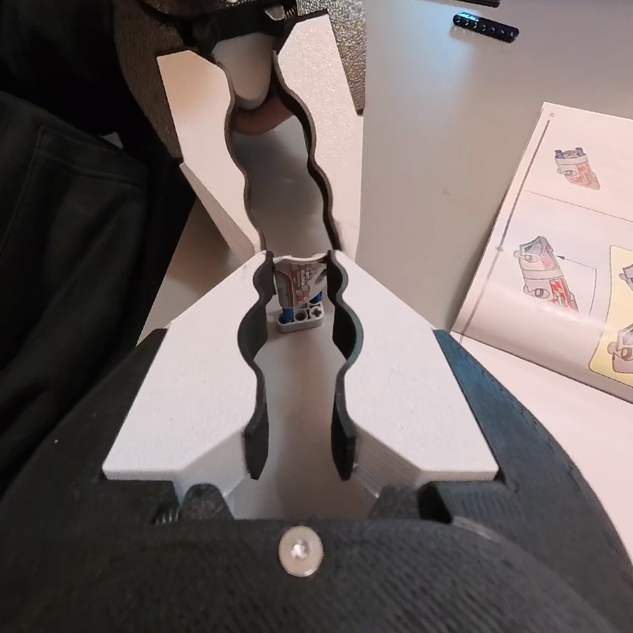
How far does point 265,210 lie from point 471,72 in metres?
0.20

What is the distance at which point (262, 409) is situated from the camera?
0.08 m

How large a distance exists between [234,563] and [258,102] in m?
0.20

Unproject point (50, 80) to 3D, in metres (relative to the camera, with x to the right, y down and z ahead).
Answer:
(-0.192, -0.171, 0.249)

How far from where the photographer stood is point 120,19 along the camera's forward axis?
131 millimetres

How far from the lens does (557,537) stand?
0.06 meters

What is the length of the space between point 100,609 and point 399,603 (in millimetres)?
35

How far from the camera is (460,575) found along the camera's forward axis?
0.05 meters

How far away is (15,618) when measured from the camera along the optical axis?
4.8cm

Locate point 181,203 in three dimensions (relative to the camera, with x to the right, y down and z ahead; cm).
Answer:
(-10.4, -8.8, 27.5)

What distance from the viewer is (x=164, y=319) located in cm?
19.4

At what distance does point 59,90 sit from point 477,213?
0.994 ft

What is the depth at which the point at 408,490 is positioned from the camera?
0.207ft

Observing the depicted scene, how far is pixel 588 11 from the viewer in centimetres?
30.2

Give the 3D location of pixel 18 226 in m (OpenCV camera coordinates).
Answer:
(-0.177, -0.055, 0.211)

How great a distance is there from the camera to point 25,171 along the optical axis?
218 millimetres
